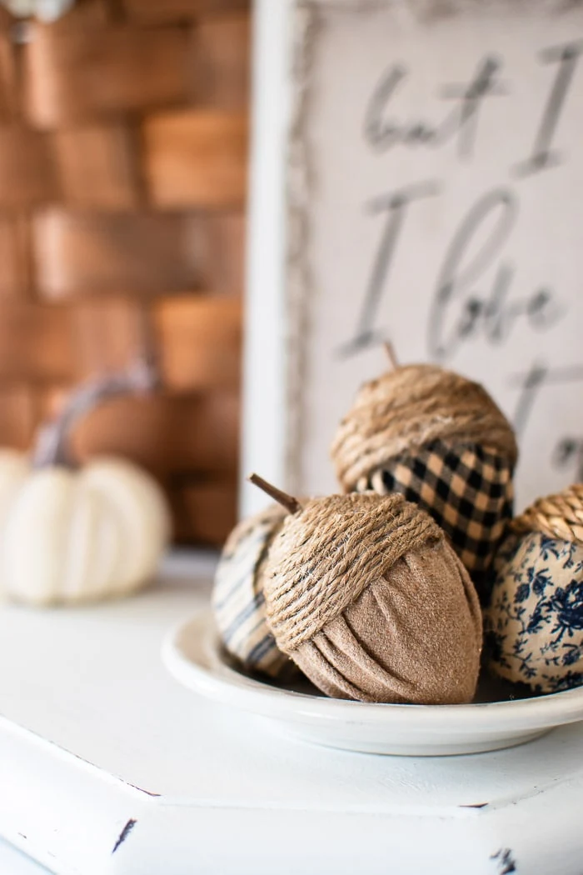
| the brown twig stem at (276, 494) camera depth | 352 millimetres |
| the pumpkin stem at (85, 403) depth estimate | 559 millimetres |
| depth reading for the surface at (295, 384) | 511 millimetres |
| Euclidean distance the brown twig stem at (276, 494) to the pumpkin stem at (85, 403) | 224 millimetres |
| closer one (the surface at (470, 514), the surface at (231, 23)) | the surface at (470, 514) |
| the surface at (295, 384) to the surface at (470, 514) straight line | 152 millimetres |
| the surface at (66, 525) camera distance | 502 millimetres |
